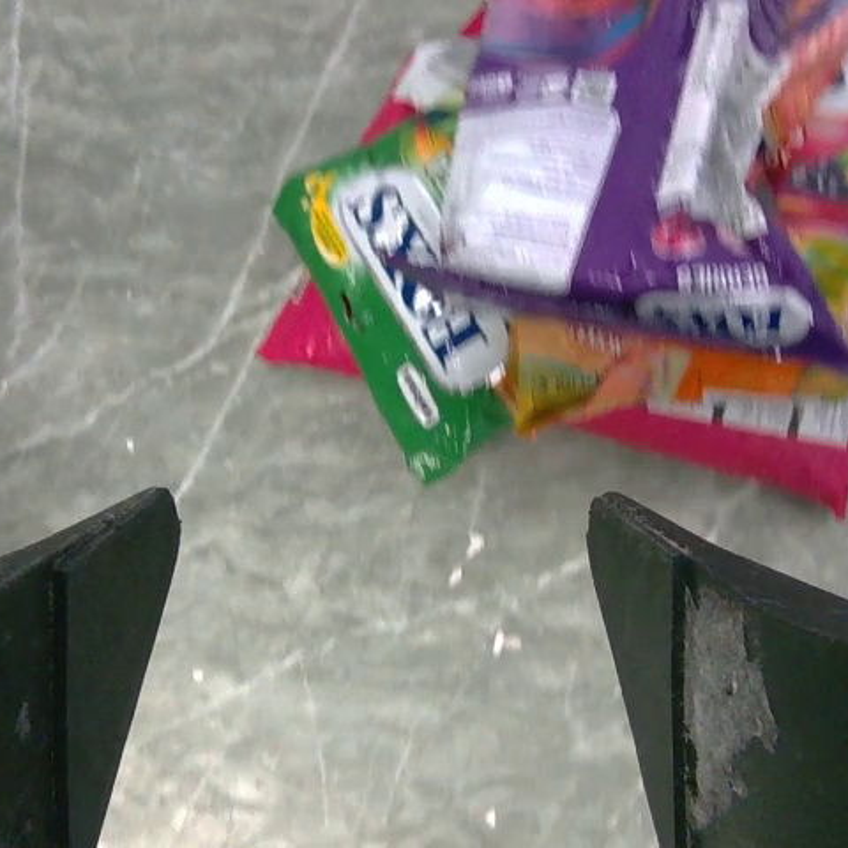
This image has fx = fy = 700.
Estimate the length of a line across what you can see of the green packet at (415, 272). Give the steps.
Actual size: about 12.8 cm
Opposite edges: (357, 149), (492, 435)
Size in the image = sqrt((492 - 357)^2 + (435 - 149)^2) = 316 px
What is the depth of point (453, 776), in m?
0.278
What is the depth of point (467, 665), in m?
0.287
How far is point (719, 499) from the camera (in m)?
0.290
